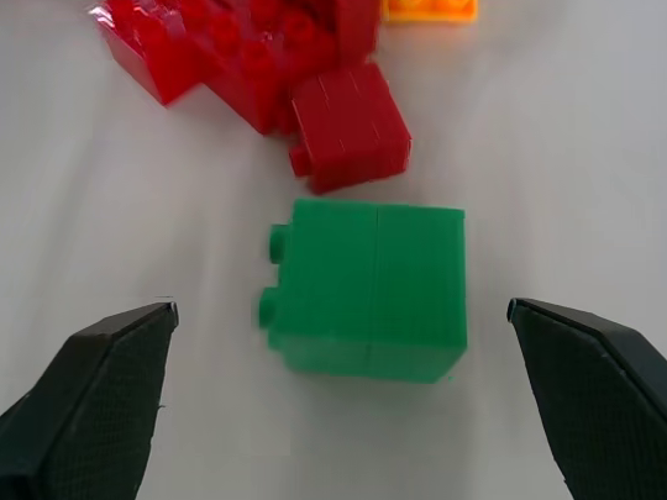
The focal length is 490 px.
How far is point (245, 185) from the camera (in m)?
0.15
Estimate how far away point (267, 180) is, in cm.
15.1
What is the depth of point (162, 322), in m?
0.09
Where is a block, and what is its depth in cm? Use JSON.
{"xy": [356, 141], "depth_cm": 13.8}
